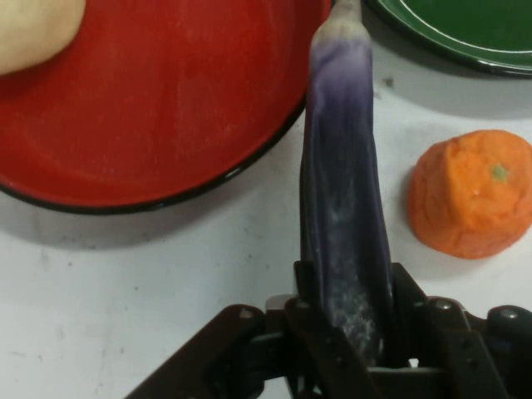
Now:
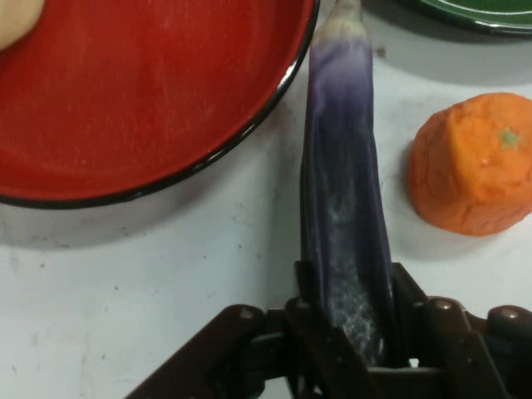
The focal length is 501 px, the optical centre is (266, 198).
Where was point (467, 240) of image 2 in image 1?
[459, 262]
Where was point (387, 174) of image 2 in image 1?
[389, 195]
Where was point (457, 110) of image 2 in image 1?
[454, 143]
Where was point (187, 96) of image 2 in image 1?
[208, 115]
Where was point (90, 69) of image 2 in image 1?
[120, 85]
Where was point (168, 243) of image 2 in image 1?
[185, 250]
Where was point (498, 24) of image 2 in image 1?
[498, 64]
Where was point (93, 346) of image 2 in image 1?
[113, 340]
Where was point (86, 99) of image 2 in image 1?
[116, 113]
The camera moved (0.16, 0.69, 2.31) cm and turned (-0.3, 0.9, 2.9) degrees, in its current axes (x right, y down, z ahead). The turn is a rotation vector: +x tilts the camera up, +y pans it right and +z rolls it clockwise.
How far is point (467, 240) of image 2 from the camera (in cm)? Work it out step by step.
Match in image 1: (459, 262)
Lens distortion: small
Corrected for the turn = (459, 262) rotated by (0.3, -0.9, -2.9) degrees = (453, 249)
Parallax in x = 453 - 467 = -14 px
Pixels from centre = 453 - 266 = 187 px
Depth = (focal length * move right - pixels from centre * move ahead) / parallax = (501 * 0.16 - 187 * 2.31) / (-14) = (80.16 - 431.97) / (-14) = -351.81 / (-14) = 25.1 cm
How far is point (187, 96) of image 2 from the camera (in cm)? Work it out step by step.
Match in image 1: (208, 115)
Lens distortion: small
Corrected for the turn = (208, 115) rotated by (0.3, -0.9, -2.9) degrees = (196, 115)
Parallax in y = 115 - 96 = 19 px
Pixels from centre = 115 - 198 = -83 px
Depth = (focal length * move down - pixels from centre * move ahead) / parallax = (501 * 0.69 - (-83) * 2.31) / 19 = (345.69 - (-191.73)) / 19 = 537.42 / 19 = 28.3 cm
